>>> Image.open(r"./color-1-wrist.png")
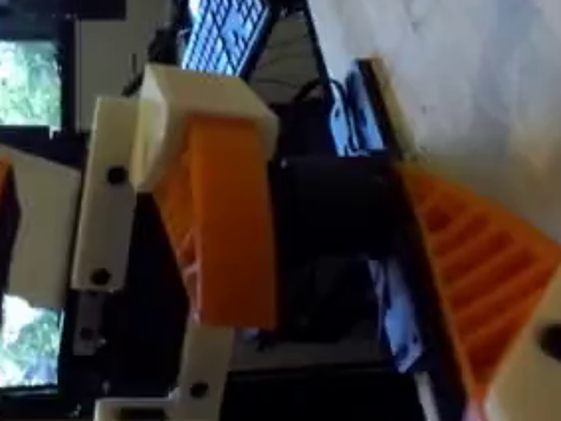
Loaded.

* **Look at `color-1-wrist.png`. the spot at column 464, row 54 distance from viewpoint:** 380 millimeters
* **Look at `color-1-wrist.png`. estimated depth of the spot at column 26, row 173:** 280 millimeters
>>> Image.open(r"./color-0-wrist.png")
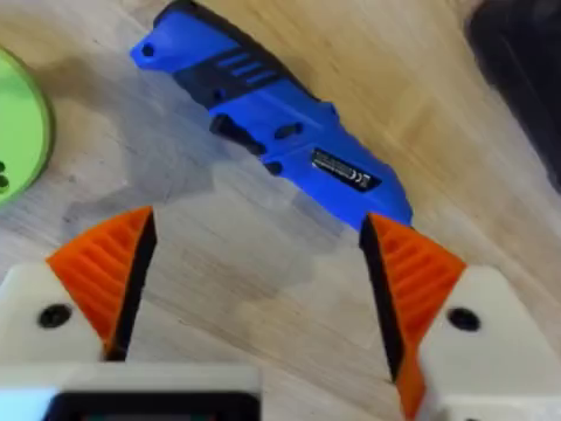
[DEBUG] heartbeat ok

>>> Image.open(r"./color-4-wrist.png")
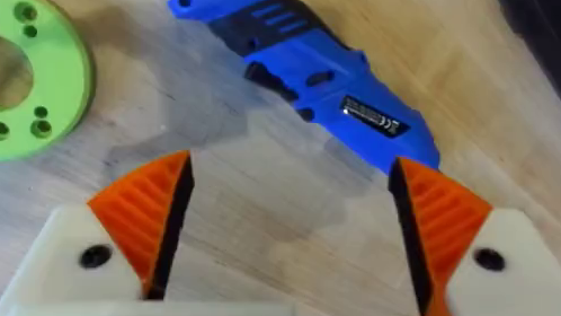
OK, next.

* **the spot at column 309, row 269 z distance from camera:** 317 millimeters
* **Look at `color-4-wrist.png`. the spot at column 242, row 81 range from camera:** 263 millimeters
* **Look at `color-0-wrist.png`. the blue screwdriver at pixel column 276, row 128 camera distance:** 237 millimeters
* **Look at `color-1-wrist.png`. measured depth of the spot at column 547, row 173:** 319 millimeters
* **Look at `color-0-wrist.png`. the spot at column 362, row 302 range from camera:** 343 millimeters
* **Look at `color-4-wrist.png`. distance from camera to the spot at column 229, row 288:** 298 millimeters
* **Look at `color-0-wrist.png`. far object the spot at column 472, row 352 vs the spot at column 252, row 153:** the spot at column 252, row 153
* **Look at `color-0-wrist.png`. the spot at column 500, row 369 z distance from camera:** 107 millimeters
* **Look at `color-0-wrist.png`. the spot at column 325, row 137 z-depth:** 246 millimeters
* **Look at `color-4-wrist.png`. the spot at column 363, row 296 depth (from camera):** 342 millimeters
